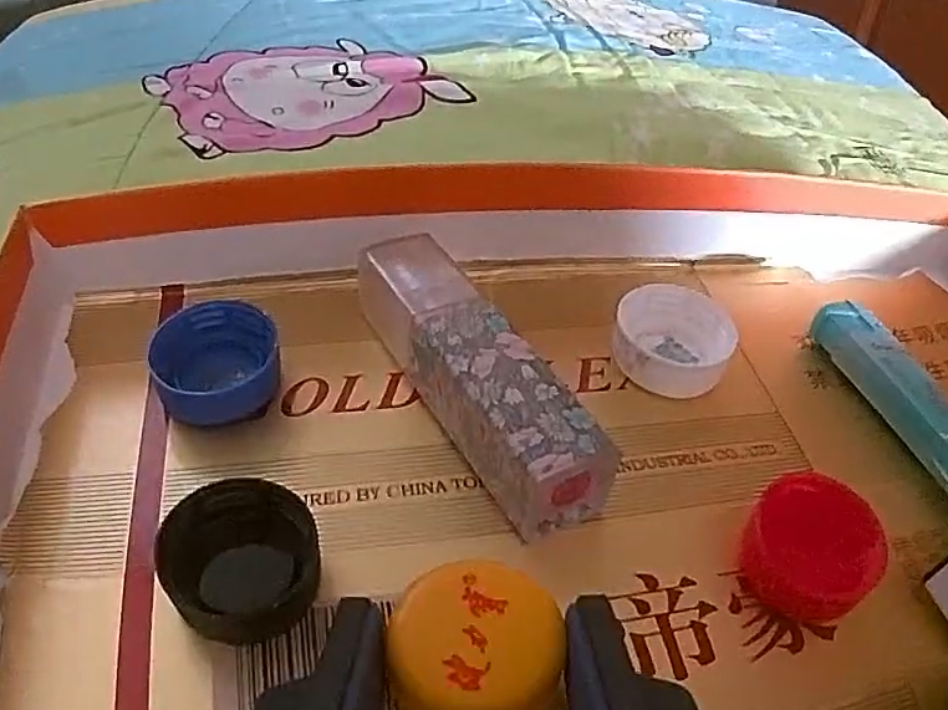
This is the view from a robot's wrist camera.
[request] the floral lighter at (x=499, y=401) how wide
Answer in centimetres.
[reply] 2.5 cm.
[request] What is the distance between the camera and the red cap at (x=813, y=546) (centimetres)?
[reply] 13.7 cm.
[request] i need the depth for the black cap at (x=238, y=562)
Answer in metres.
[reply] 0.131 m.
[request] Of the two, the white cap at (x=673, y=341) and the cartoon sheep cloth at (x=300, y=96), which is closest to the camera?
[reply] The white cap.
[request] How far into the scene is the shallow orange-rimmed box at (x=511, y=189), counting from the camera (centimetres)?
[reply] 18.9 cm.
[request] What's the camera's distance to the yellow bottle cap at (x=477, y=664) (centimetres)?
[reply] 11.4 cm.
